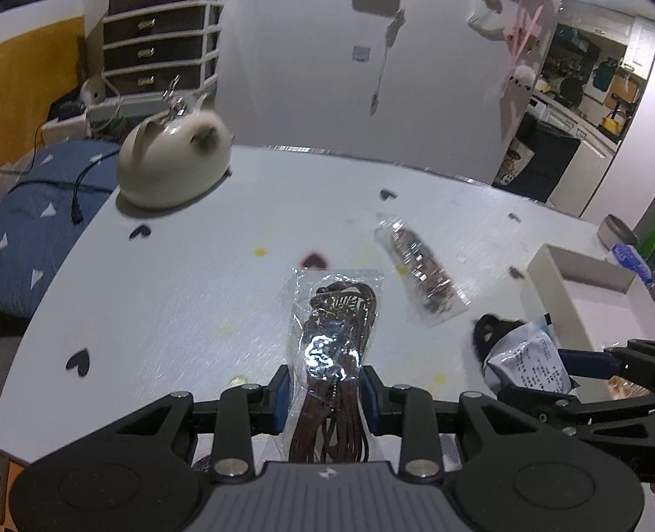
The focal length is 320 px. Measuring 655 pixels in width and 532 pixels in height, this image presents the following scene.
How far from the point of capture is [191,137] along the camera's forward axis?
361 millimetres

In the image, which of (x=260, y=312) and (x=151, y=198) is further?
(x=151, y=198)

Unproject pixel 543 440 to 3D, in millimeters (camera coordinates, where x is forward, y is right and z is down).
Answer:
(57, 53, 41)

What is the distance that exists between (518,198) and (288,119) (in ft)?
2.723

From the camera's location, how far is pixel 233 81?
97.7cm

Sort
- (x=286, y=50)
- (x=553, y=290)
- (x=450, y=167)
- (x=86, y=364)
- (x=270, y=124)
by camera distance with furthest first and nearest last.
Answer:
(x=450, y=167) → (x=270, y=124) → (x=286, y=50) → (x=553, y=290) → (x=86, y=364)

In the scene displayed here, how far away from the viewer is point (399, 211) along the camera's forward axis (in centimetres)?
46.5

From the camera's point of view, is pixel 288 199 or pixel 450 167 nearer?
pixel 288 199

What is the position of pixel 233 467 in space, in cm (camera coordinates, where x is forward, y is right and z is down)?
(5.6, -2.0, 4.2)

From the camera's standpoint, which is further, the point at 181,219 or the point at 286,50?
the point at 286,50

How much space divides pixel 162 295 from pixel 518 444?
0.318 metres

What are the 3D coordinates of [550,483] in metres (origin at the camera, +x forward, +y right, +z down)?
(0.042, 0.046, 0.042)

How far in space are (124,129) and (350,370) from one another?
0.965m

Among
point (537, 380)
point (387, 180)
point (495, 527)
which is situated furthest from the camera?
point (387, 180)

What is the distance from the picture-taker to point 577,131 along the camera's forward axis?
170.8 centimetres

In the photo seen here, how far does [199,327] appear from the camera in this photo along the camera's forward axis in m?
0.277

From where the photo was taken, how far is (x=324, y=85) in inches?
39.61

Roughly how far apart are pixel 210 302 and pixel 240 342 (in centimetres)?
5.6

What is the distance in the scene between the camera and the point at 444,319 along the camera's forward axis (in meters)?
0.332

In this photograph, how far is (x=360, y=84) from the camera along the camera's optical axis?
1.003 meters

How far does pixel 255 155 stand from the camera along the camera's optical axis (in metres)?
0.521

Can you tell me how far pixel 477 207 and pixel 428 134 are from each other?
0.730 metres

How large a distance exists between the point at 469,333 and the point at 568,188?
2.372 metres
